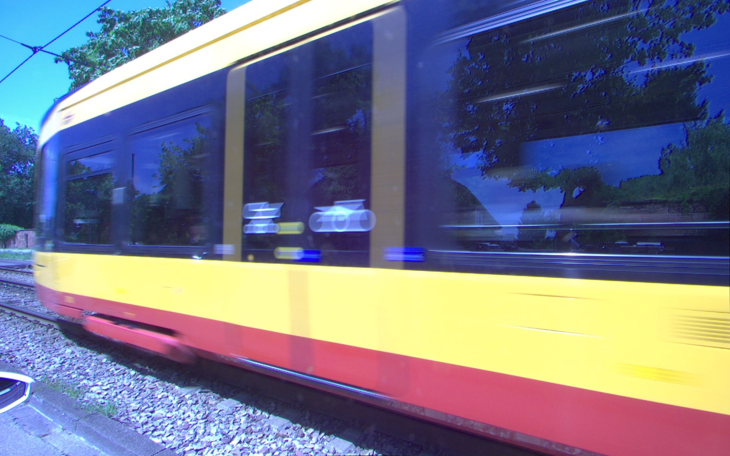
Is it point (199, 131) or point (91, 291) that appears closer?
point (199, 131)

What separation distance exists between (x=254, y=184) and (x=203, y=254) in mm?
885

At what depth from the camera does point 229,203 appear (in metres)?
3.45

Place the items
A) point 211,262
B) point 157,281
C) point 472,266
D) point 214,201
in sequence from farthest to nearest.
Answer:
point 157,281, point 214,201, point 211,262, point 472,266

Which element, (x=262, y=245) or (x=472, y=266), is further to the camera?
(x=262, y=245)

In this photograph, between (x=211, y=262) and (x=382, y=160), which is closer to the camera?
(x=382, y=160)

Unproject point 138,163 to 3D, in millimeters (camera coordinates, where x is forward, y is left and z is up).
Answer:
(7652, 4657, 1416)

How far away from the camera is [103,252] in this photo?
436 centimetres

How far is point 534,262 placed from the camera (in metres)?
1.82

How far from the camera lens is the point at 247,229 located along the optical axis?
9.81ft

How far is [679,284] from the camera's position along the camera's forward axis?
1.53 meters

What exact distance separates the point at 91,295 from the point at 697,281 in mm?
5574

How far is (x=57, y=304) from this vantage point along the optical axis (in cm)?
519

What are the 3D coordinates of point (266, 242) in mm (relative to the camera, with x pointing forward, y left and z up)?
(2852, 753, -53)

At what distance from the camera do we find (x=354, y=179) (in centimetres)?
239

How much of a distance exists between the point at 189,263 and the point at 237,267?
66 cm

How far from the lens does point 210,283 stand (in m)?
3.24

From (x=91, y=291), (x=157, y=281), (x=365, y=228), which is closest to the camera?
(x=365, y=228)

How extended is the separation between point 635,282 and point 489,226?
0.69 metres

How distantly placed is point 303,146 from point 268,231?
291 cm

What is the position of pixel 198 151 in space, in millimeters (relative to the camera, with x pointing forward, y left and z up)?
(3368, 1504, 728)

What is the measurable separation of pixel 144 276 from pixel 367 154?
2.86 meters

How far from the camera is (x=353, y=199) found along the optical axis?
242cm
